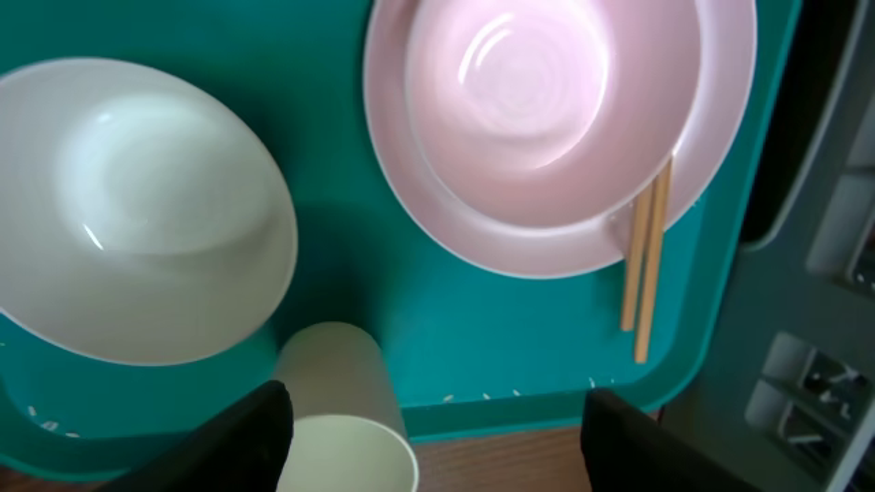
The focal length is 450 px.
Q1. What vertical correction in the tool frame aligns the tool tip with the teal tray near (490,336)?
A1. down: 3.7 inches

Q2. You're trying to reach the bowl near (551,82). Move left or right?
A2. right

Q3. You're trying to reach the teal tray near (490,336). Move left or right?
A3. right

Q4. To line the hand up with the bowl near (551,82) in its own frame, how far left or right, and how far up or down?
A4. right: 2.2 inches, up: 1.9 inches

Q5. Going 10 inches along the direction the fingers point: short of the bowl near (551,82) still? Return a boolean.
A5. false

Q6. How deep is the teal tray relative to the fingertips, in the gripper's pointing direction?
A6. 5.7 inches

